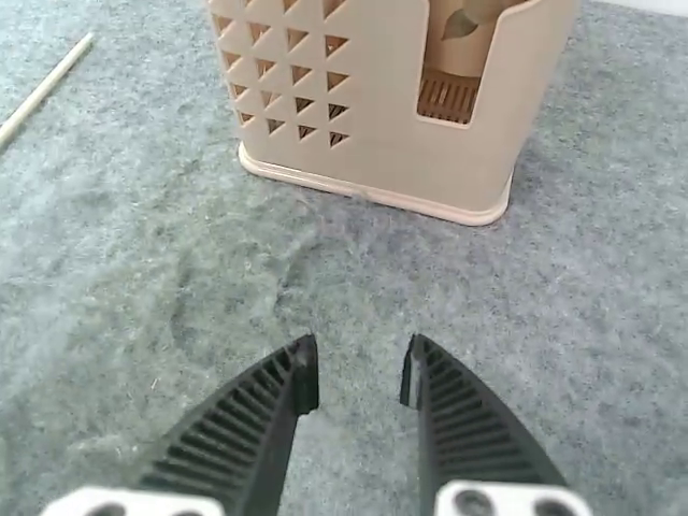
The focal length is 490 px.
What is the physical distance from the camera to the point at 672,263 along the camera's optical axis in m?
0.23

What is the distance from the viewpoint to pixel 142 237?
23.7cm

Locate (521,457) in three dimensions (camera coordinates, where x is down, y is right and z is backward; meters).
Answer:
(0.036, 0.032, -0.086)

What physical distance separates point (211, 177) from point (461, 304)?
0.14 metres

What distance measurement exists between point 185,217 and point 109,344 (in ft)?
0.23

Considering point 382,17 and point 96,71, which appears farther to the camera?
point 96,71

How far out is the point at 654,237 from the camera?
0.24 meters

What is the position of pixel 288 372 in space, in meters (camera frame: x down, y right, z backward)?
(0.028, -0.012, -0.113)

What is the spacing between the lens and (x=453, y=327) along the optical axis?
0.21m

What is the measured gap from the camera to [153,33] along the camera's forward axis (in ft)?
1.12

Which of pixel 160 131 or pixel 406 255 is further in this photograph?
pixel 160 131

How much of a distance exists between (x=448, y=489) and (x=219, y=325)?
151mm

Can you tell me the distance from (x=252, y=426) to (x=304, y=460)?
0.10 metres

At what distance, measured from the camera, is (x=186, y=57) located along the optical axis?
326 mm

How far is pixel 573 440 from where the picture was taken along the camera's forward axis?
0.19m

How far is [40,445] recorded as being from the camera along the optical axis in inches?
7.21

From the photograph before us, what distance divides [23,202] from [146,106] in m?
0.09

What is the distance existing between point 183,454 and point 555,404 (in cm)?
15.7

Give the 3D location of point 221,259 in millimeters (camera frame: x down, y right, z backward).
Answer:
(3, -55, -228)

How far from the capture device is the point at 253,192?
0.25 metres

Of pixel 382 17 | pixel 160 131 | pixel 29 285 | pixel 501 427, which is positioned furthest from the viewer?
pixel 160 131

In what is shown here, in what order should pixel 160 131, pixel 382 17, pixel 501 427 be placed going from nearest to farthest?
pixel 501 427
pixel 382 17
pixel 160 131
